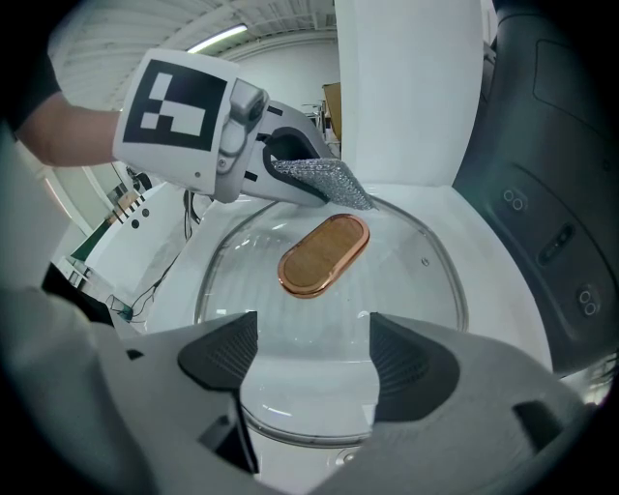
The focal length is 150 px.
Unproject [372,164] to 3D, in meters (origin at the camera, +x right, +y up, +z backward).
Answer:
(0.115, 0.143, -0.243)

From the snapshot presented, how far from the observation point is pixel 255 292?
175 mm

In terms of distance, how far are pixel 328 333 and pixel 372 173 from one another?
0.277 m

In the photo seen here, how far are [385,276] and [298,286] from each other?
0.143 metres

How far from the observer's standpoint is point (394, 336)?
4.5cm

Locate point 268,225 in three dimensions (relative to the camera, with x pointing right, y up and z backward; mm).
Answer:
(-70, 24, -228)

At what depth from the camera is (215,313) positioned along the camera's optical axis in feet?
0.491

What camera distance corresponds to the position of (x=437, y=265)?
15.5 cm

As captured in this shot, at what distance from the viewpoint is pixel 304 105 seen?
53.03 inches

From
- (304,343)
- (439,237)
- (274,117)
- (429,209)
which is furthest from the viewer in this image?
(429,209)

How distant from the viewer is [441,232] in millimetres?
170

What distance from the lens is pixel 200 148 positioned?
83 mm

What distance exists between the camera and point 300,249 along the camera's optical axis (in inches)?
3.76

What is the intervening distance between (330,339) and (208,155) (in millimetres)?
211

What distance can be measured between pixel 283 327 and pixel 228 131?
0.209 metres

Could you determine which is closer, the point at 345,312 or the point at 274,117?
the point at 274,117

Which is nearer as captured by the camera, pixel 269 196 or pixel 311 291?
pixel 311 291
